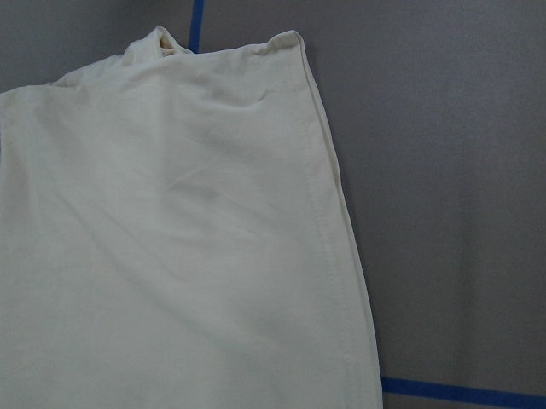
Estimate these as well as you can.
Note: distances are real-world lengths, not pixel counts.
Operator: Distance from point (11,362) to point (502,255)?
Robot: 15.4 inches
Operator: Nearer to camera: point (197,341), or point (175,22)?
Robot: point (197,341)
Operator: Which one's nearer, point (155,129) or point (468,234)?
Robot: point (468,234)
